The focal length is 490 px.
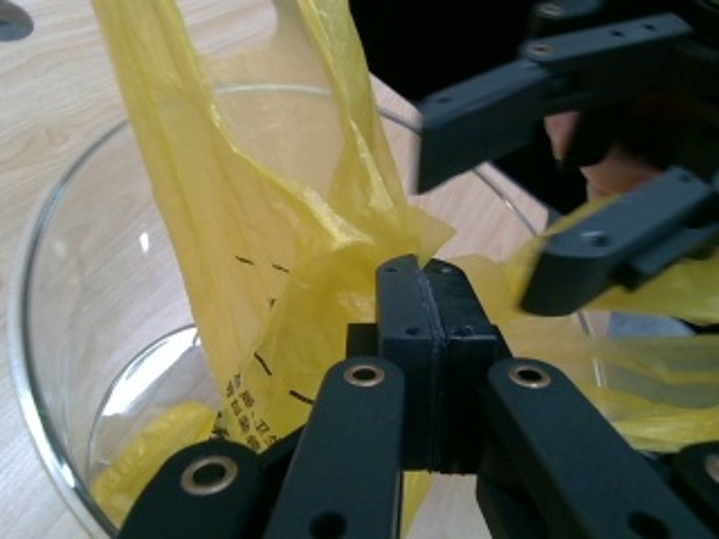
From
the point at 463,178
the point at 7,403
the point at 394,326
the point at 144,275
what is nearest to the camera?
the point at 394,326

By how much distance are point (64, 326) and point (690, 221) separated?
0.872ft

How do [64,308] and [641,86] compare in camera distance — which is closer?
[641,86]

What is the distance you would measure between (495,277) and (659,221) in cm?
6.6

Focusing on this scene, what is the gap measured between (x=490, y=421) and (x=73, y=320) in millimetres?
245

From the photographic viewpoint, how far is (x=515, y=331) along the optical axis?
16.2 cm

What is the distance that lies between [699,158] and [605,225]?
0.273 ft

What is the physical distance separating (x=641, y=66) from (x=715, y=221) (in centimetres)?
6.0

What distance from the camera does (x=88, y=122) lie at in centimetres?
32.2

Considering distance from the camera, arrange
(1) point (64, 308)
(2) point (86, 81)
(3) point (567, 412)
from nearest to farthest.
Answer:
(3) point (567, 412)
(1) point (64, 308)
(2) point (86, 81)

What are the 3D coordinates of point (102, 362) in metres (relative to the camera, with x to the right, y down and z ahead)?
(-0.128, 0.046, 0.245)

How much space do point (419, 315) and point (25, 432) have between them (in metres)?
0.214

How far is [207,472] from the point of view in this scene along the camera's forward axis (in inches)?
2.31

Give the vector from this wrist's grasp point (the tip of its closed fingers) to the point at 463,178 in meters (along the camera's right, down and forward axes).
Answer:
(0.088, -0.095, 0.352)

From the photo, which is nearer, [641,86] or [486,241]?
[641,86]

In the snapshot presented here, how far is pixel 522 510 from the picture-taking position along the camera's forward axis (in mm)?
66

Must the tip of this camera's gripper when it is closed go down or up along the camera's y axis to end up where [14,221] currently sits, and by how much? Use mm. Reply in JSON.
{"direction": "up", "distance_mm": 34}

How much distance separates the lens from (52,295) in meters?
0.253

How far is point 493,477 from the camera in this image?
0.240ft

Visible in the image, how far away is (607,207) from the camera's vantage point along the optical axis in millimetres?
99

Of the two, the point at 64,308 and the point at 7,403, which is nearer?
the point at 7,403

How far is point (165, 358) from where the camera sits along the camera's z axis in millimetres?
259

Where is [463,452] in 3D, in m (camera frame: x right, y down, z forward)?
(0.018, 0.031, 0.083)

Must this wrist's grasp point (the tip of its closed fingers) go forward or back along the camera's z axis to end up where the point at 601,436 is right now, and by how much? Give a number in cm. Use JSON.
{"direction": "back", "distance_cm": 5.6}

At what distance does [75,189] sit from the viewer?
29.1cm

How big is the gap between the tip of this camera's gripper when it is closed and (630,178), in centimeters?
11.0

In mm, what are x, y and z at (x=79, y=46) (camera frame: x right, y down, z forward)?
(-202, -162, 356)
